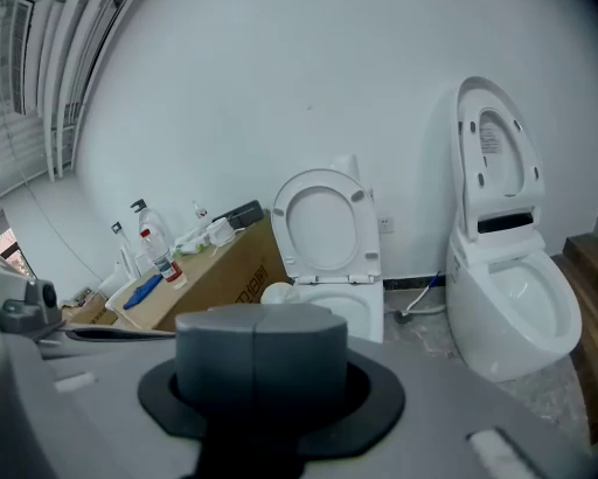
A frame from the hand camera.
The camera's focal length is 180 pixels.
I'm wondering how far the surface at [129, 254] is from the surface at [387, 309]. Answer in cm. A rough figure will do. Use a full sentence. The vector from the surface at [387, 309] to the surface at [129, 254] has a length of 236 centimetres.
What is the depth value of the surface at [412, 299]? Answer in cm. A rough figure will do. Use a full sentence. The distance from the camera to the surface at [412, 299] is 90 centimetres.
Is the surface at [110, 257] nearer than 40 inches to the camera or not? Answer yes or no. No.
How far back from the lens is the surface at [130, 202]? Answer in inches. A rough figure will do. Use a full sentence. Along the camera's viewing axis, the surface at [130, 202] is 54 inches out.
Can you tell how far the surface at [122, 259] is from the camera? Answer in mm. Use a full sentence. Looking through the camera, the surface at [122, 259] is about 1413 millimetres away.
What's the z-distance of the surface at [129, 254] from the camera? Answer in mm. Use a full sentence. In camera coordinates, the surface at [129, 254] has a depth of 1369 millimetres.
